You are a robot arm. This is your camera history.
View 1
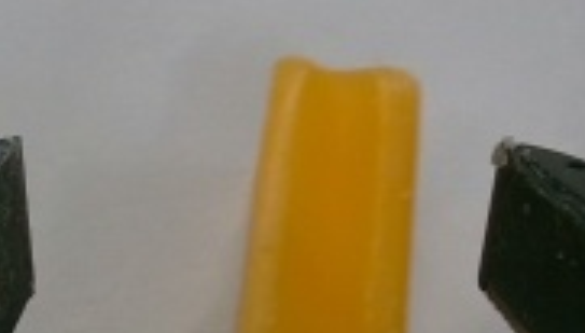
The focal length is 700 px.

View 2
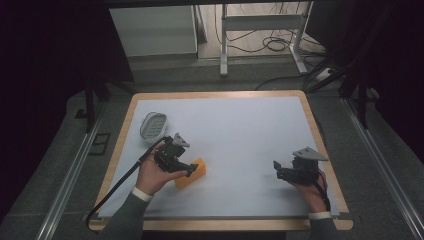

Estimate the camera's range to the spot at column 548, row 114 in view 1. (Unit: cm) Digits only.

21.6

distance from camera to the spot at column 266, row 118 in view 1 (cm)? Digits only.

19.1

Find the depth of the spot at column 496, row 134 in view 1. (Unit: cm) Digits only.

21.2

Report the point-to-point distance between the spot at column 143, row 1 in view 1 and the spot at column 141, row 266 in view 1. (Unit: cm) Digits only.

8.3

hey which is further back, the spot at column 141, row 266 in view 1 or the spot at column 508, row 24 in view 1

spot at column 508, row 24 in view 1

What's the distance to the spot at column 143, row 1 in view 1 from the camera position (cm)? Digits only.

21.6

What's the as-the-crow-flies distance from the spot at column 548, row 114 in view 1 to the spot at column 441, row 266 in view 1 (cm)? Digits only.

5.7

